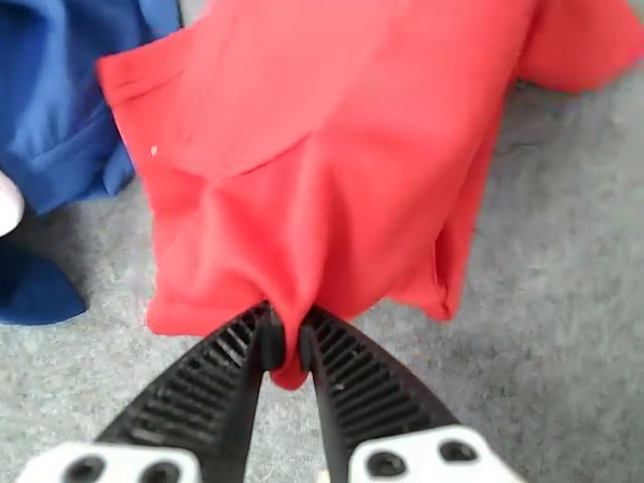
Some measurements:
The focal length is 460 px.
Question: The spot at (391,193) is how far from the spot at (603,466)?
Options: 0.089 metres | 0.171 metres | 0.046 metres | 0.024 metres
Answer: 0.171 metres

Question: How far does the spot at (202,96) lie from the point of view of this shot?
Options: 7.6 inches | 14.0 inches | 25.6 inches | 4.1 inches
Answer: 7.6 inches

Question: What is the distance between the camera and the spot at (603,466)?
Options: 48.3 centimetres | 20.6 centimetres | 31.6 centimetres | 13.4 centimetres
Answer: 20.6 centimetres

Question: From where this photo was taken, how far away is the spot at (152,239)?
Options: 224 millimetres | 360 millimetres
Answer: 224 millimetres

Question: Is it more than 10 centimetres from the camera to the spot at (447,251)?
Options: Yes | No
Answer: Yes

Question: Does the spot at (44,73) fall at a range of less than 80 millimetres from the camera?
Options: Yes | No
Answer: No

